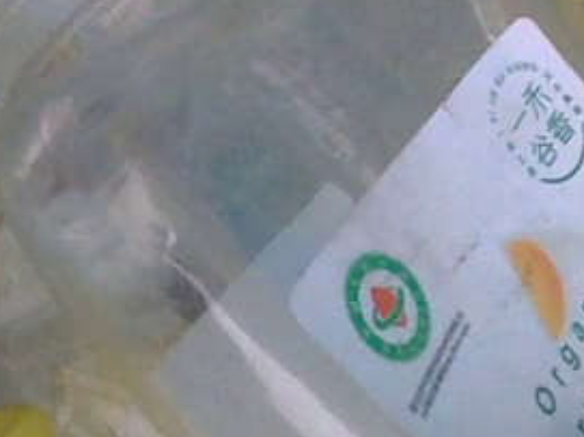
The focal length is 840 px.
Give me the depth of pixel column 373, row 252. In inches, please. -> Depth: 3.6 inches.
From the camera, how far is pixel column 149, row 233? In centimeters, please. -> 9.2 centimeters.
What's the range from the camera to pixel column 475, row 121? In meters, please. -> About 0.093 meters.
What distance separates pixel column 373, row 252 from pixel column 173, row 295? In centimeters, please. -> Straight line: 2.2 centimeters.
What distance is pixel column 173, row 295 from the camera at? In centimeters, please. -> The camera is 9.2 centimeters from pixel column 173, row 295.
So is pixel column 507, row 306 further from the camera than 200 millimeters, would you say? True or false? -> false
